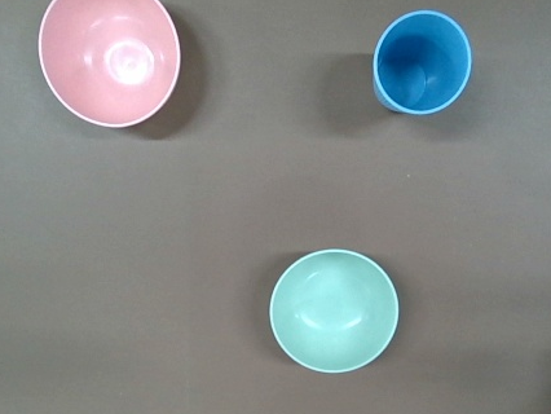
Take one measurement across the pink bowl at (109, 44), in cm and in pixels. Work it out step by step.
Real size ≈ 13.1 cm
Opposite edges: (39, 50), (179, 50)
Size in pixels = 179 − 39 = 140 px
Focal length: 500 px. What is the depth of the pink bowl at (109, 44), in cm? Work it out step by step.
Distance from the camera = focal length × real size ÷ size in pixels = 500 × 13.1 ÷ 140 = 46.8 cm
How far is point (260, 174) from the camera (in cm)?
54.8
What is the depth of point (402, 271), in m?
0.57
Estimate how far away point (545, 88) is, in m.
0.52
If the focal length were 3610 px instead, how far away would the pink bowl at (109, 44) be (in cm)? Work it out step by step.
Distance from the camera = focal length × real size ÷ size in pixels = 3610 × 13.1 ÷ 140 = 337.8 cm
